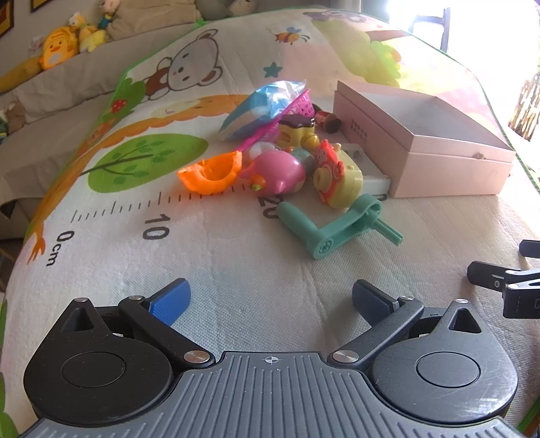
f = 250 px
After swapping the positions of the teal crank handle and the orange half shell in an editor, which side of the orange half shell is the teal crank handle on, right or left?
left
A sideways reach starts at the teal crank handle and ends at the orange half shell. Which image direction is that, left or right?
left
